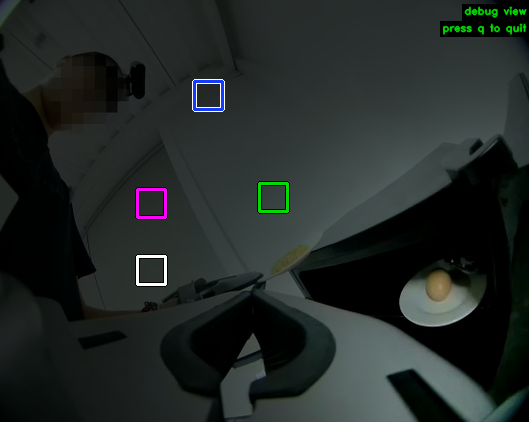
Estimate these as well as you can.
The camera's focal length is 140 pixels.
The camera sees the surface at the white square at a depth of 965 millimeters.
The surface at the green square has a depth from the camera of 817 millimeters.
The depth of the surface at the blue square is 1140 millimeters.
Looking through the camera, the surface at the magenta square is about 1112 millimeters away.
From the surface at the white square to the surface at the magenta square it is 610 millimeters.
